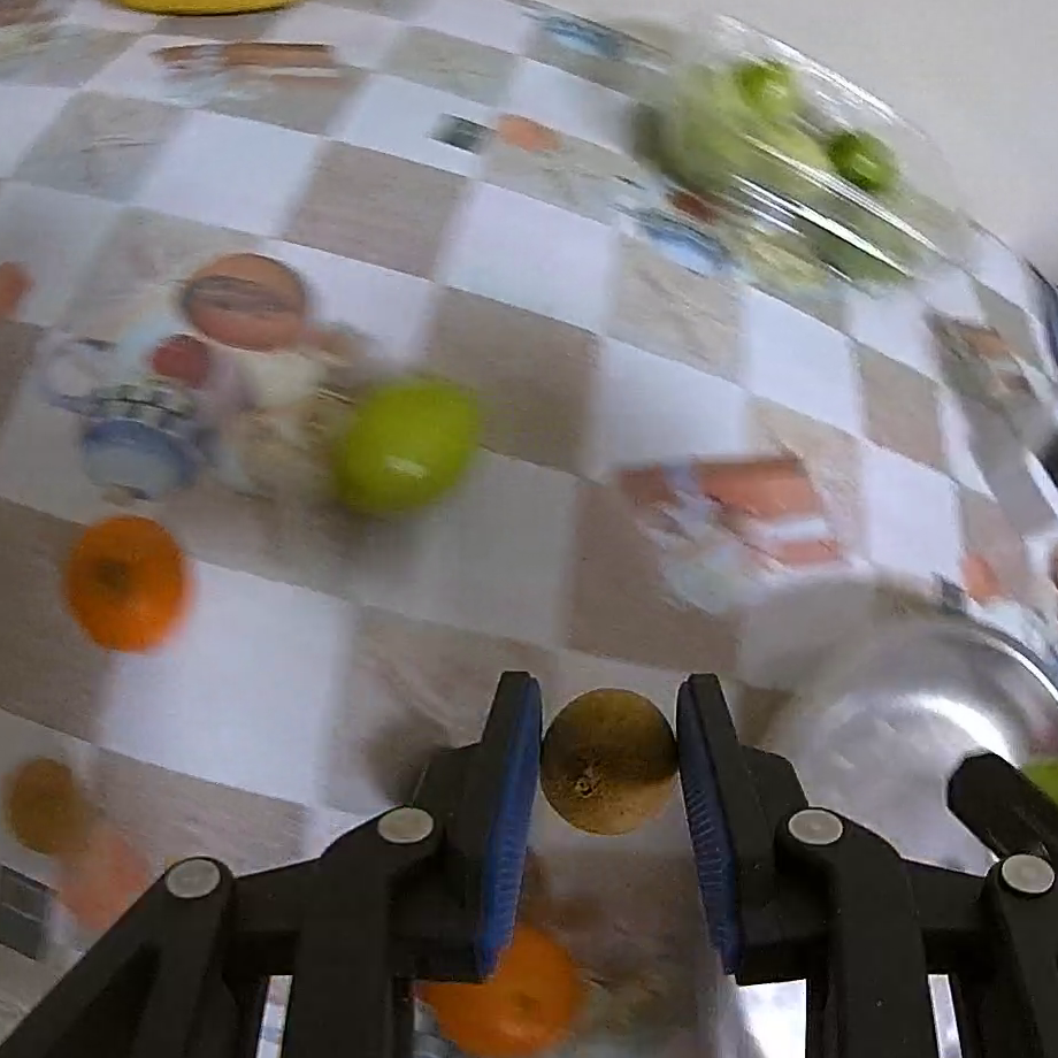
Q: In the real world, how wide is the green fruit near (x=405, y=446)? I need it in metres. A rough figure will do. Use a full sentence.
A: The physical width of the green fruit near (x=405, y=446) comes out to 0.04 metres.
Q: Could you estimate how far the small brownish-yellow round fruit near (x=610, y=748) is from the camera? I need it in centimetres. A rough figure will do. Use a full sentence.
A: The small brownish-yellow round fruit near (x=610, y=748) lies at roughly 12 centimetres from the camera.
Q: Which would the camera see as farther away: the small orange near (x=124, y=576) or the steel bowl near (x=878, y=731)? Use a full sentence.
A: In this photo, of the small orange near (x=124, y=576) and the steel bowl near (x=878, y=731), the more distant one is the steel bowl.
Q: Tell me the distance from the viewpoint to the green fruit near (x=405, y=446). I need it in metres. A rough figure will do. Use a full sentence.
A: The camera sees the green fruit near (x=405, y=446) at a depth of 0.19 metres.
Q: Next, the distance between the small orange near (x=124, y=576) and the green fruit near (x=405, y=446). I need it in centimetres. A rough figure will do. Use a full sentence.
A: The direct distance between the small orange near (x=124, y=576) and the green fruit near (x=405, y=446) works out to 9 centimetres.
